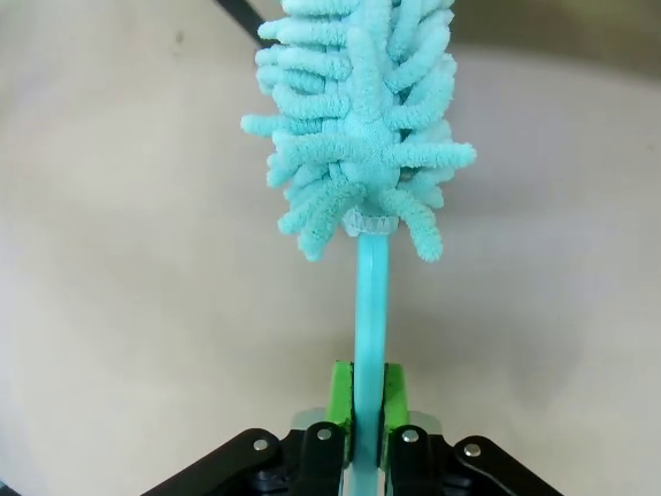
Q: Which one is more in the foreground, the surface at (245, 397) or the surface at (68, 270)?
A: the surface at (245, 397)
Q: Which one is more in the foreground, the surface at (478, 116) or the surface at (106, 444)?
A: the surface at (478, 116)
Q: Which one is more in the foreground, the surface at (415, 146) or the surface at (538, 1)?
A: the surface at (415, 146)
Q: Could you check if the surface at (298, 263) is closer to the camera than 9.4 centimeters? True or false?
A: false
Q: how far is the surface at (478, 116) from the surface at (106, 444) in real life
A: approximately 36.5 centimeters
Q: Compute the norm of the vector from the surface at (538, 1) to the surface at (298, 263).
A: approximately 19.3 centimeters
Q: How far is the surface at (245, 397) located from the surface at (68, 270)?
A: approximately 17.7 centimeters
